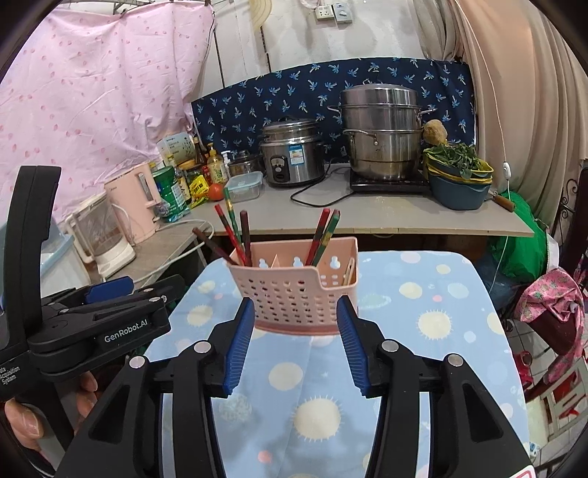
1. dist the basket located at (297, 294) to pixel (345, 69)?
A: 0.99 m B: 0.53 m
A
2. i need the depth for the basket located at (297, 294)
A: 0.32 m B: 0.60 m
A
3. which one closer to camera, the chopsticks located at (235, 235) or pixel (448, 268)?
A: pixel (448, 268) B: the chopsticks located at (235, 235)
B
4. Distance of pixel (433, 373) from the lens?
A: 0.06 m B: 0.12 m
A
5. distance from camera to pixel (345, 69)?
A: 0.77 m B: 0.40 m
A
6. How much distance separates the camera from pixel (140, 229)?
A: 0.37 m B: 0.21 m C: 0.64 m D: 1.13 m
C
7. How far is the chopsticks located at (235, 235) away from pixel (433, 373)?
A: 1.62 m B: 0.74 m C: 0.33 m D: 0.15 m
C
